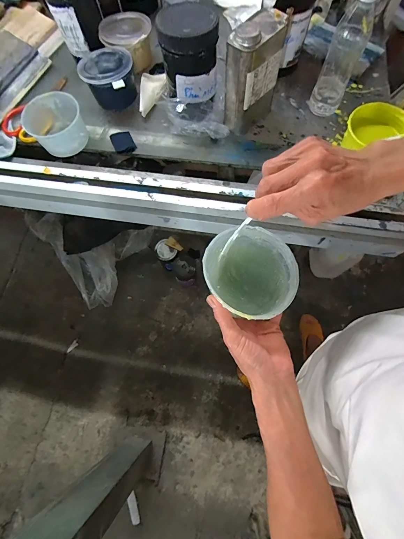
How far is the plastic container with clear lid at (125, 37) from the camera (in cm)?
63.5
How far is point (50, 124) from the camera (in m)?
0.55
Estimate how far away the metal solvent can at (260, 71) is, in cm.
52.0
